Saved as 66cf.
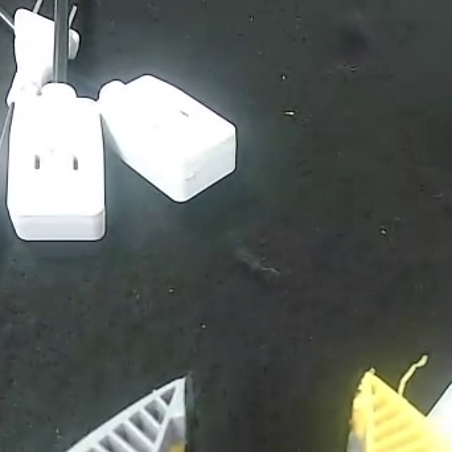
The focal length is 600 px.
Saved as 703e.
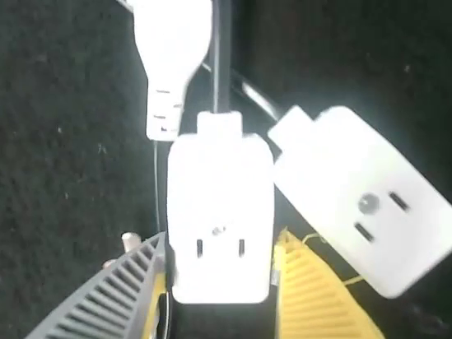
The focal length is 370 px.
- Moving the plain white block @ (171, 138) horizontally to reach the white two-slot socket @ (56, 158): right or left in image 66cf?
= left
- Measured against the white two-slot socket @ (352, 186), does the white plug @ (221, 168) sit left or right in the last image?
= left
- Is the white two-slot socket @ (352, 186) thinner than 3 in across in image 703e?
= yes
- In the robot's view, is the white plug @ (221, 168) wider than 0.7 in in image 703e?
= yes
